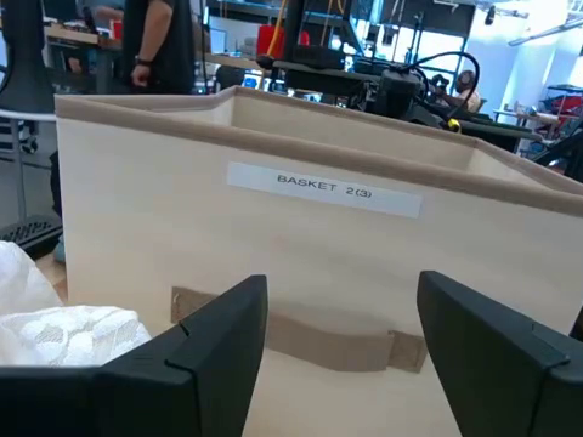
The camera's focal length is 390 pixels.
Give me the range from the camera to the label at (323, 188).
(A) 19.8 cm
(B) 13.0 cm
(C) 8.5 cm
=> A
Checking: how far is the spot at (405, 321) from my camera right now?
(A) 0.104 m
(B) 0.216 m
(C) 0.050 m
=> B
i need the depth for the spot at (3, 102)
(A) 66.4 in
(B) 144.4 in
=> A
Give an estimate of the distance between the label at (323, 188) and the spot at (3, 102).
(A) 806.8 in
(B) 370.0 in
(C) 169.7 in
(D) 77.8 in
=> D
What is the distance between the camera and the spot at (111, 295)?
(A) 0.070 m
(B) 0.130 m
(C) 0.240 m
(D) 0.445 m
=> C
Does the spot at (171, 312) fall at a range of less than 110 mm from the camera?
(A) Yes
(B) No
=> B
